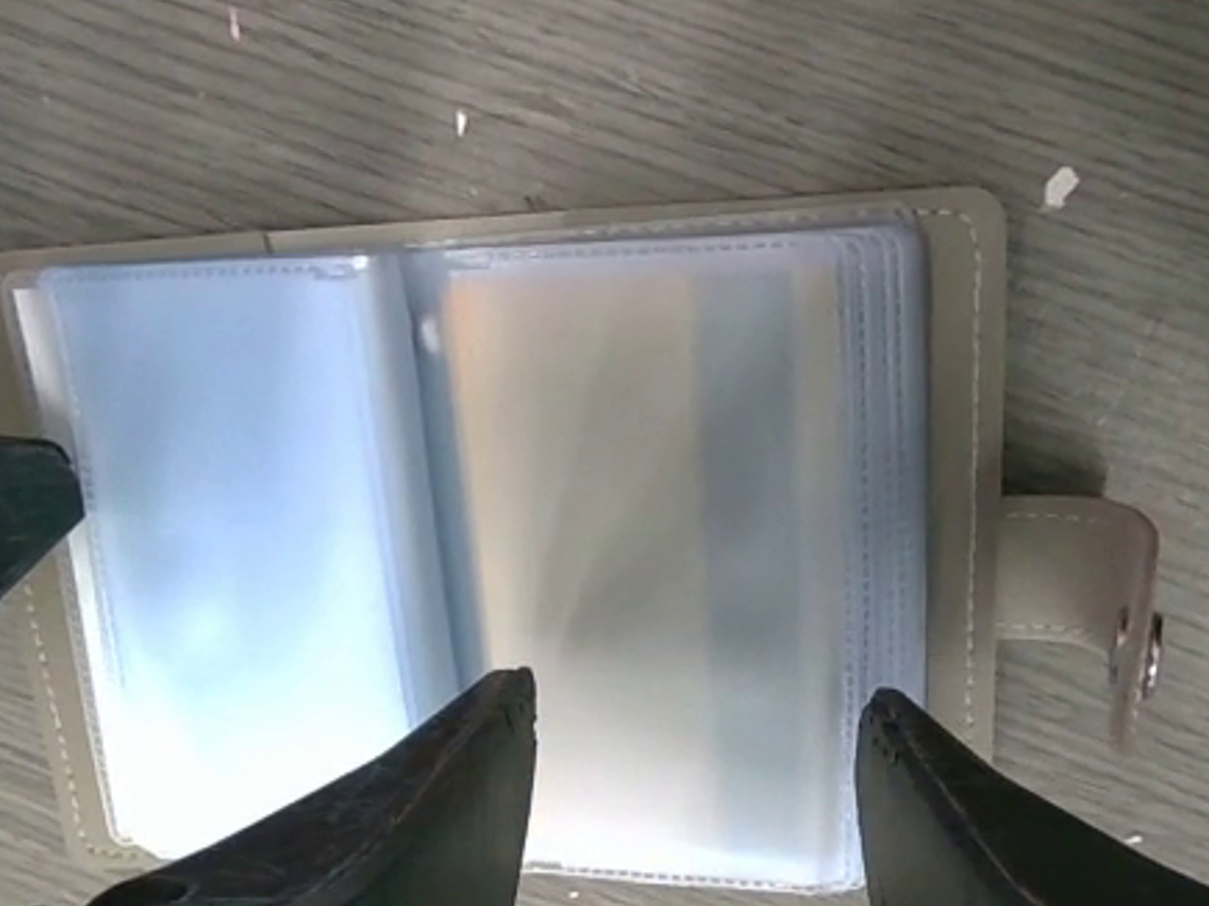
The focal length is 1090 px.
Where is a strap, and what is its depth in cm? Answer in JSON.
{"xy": [1074, 554], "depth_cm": 15.1}
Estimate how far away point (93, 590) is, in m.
0.176
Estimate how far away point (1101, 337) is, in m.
0.143
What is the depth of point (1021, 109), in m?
0.135
